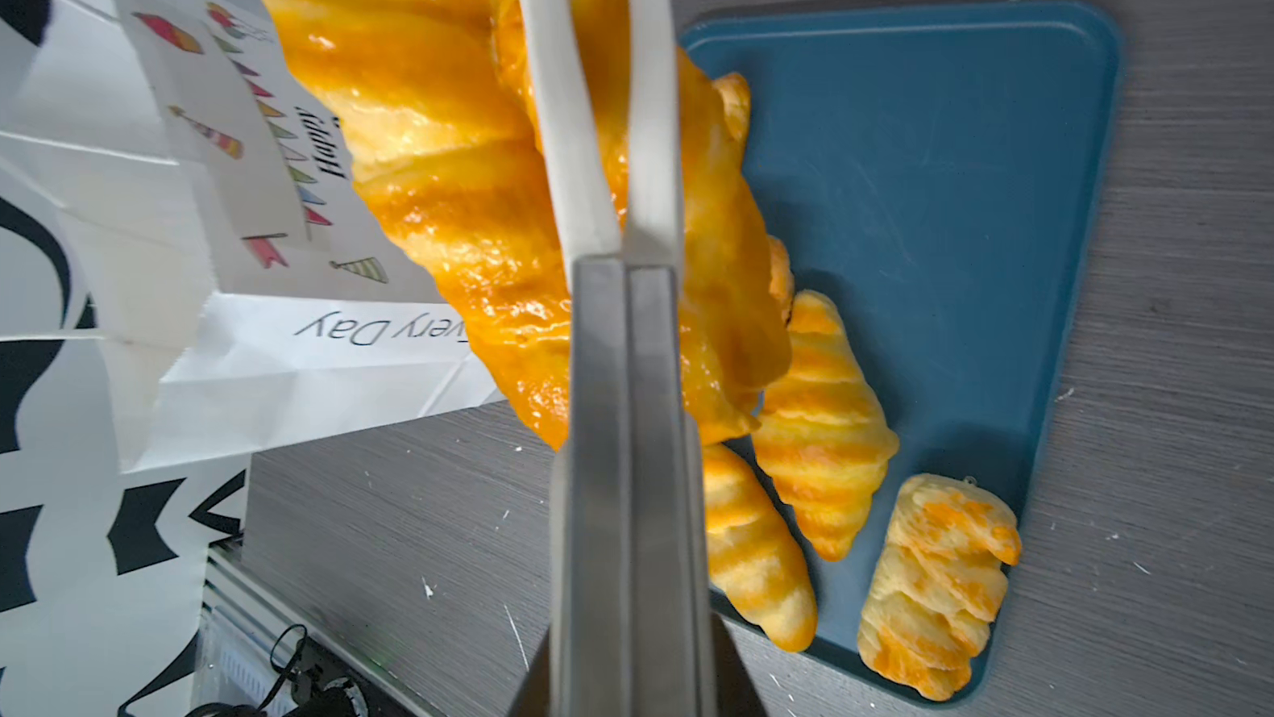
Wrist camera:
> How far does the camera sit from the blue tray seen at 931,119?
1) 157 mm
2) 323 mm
2
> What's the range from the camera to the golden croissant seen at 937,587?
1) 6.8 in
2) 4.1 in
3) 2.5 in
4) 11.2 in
4
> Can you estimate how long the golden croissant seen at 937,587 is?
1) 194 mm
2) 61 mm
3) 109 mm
3
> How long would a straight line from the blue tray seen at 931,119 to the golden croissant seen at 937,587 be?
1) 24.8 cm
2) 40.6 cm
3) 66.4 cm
1
